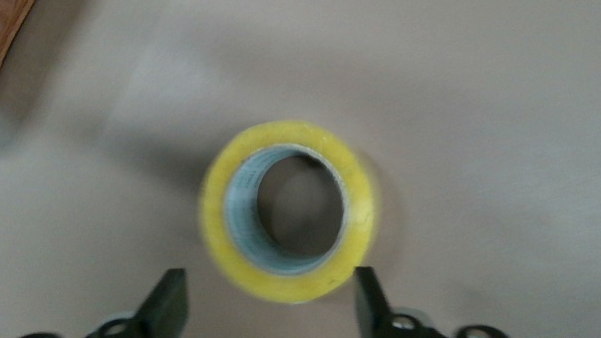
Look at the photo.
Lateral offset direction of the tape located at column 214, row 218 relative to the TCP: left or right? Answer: left
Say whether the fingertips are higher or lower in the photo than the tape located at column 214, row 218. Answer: Lower.
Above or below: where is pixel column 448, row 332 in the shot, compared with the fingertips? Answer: Below.
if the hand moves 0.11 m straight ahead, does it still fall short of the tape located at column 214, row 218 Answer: No.
